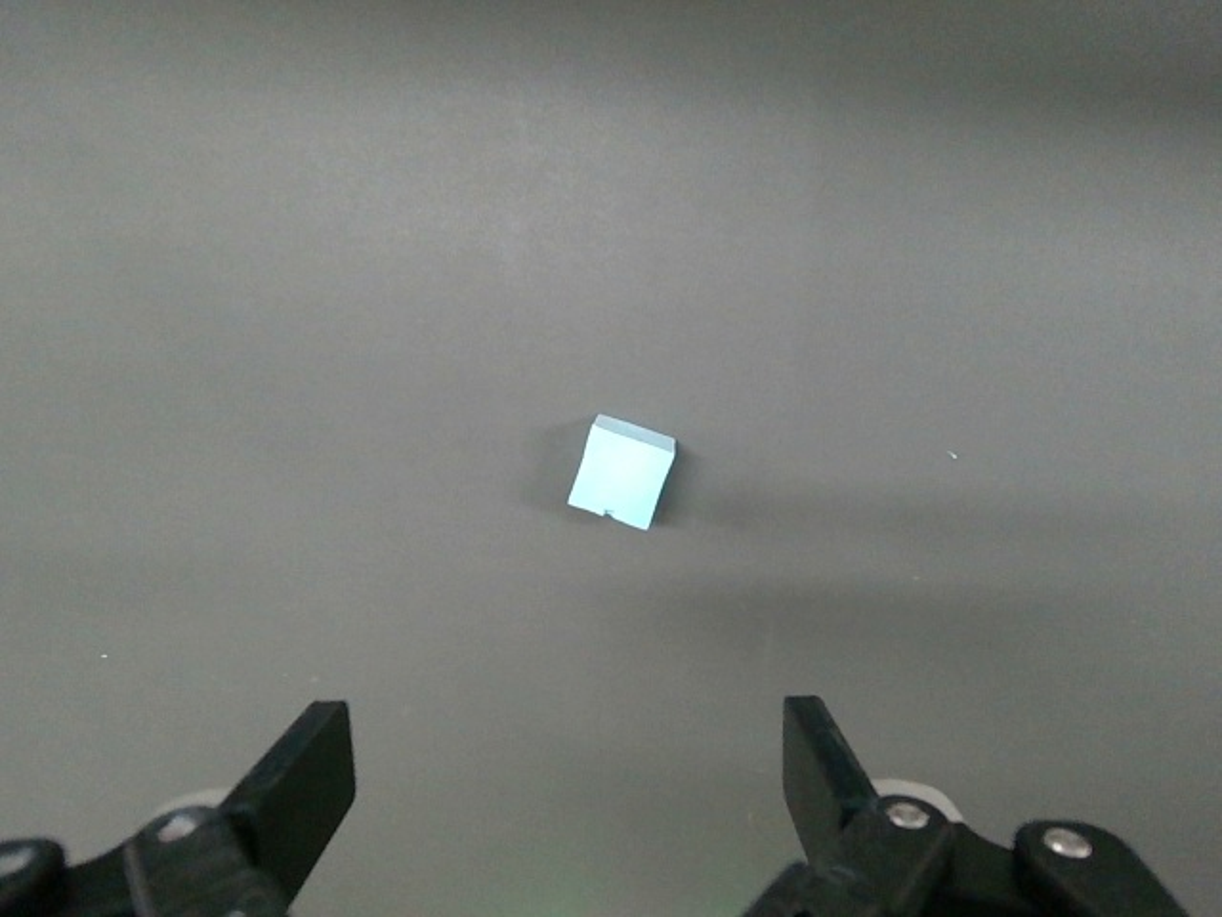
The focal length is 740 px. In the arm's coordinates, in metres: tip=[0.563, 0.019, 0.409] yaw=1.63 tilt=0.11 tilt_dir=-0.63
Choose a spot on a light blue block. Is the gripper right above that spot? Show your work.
Light blue block: pixel (625, 463)
Where the gripper would land: (638, 466)
Offset right in the image ≈ -0.009 m
Offset up in the image ≈ 0.003 m
Image right, in the arm's axes = (cos(yaw), sin(yaw)) = (cos(1.63), sin(1.63)) = (-0.059, 0.998)
Image up, in the arm's axes = (-sin(yaw), cos(yaw)) = (-0.998, -0.059)
Move = offset right · image right + offset up · image up = -0.009 · (-0.059, 0.998) + 0.003 · (-0.998, -0.059) = (-0.002, -0.009) m
Target = tip + move = (0.563, 0.019) + (-0.002, -0.009) = (0.561, 0.010) m
Distance to move = √((-0.002)² + (-0.009)²) = 0.009 m
Lined up (within 0.02 m)? 0.009 < 0.02, so yes
